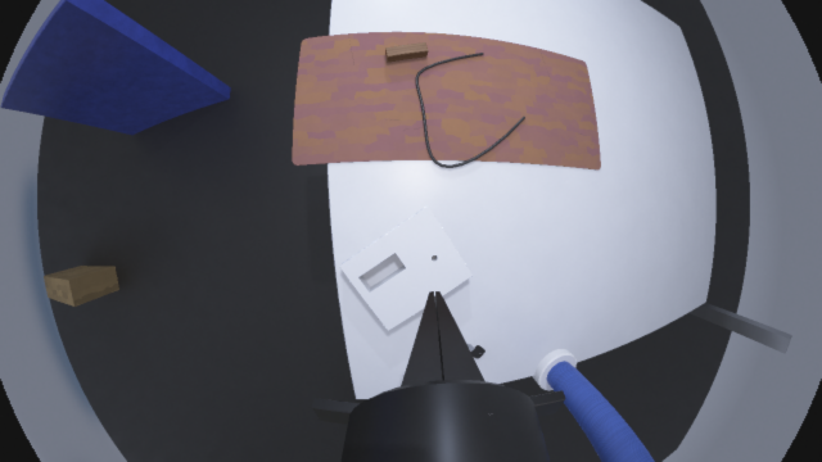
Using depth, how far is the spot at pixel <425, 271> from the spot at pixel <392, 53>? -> About 0.33 m.
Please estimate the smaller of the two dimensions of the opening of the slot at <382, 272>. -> About 0.03 m.
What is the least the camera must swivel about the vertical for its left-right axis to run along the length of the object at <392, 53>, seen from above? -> About 12 deg.
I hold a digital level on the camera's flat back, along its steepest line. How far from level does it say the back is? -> About 7 deg.
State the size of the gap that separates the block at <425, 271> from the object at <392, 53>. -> About 0.24 m.
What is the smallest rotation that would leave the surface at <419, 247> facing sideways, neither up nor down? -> About 90 deg.
